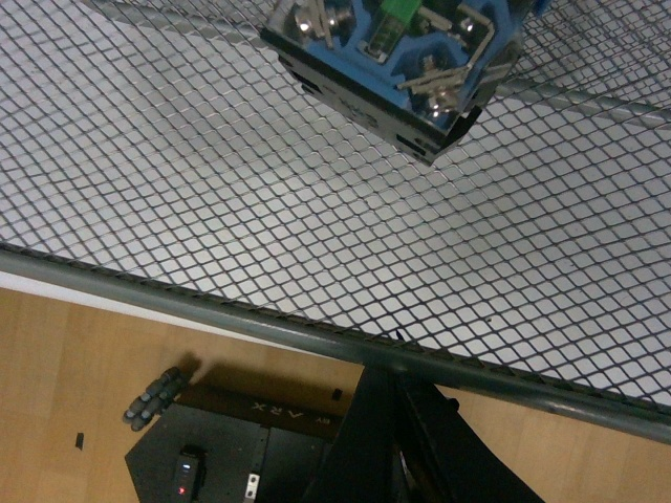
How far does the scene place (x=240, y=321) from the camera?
8.5cm

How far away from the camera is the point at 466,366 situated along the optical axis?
3.29 inches

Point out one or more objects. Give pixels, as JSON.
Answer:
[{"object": "button", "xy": [398, 15]}]

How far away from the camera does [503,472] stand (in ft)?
0.198

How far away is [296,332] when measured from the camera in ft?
0.281

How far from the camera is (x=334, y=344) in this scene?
8.6 centimetres

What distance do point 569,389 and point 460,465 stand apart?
0.034m

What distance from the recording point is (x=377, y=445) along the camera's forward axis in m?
0.067

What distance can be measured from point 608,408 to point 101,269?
10.6 cm

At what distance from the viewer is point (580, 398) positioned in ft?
0.262

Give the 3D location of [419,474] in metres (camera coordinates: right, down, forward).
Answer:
(0.014, 0.038, 0.071)

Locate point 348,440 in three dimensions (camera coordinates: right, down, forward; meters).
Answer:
(0.002, 0.030, 0.068)

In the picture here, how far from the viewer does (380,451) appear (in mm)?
66

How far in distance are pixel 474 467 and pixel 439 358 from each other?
0.082 ft

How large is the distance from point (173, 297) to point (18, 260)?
0.033m
